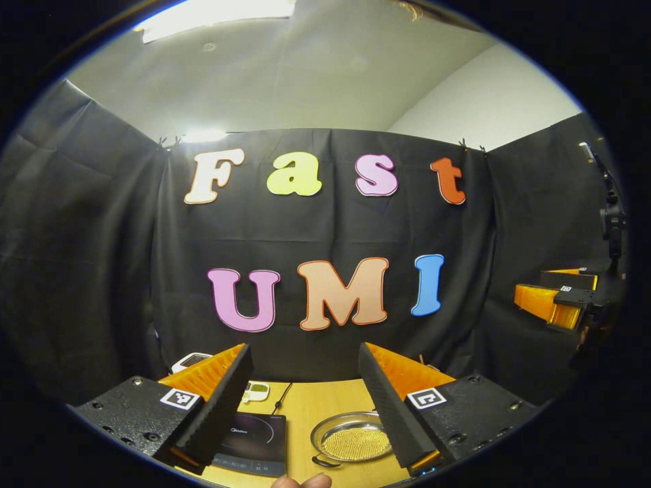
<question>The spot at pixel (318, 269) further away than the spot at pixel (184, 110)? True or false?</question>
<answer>False</answer>
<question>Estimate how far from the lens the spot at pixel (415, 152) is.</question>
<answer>0.87 metres</answer>
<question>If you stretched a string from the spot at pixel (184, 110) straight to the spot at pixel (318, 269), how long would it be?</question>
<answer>2.17 metres</answer>
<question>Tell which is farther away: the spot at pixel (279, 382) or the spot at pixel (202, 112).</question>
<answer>The spot at pixel (202, 112)</answer>
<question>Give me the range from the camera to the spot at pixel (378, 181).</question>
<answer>0.86 metres</answer>
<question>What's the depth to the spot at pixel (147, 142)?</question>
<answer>0.71 metres</answer>
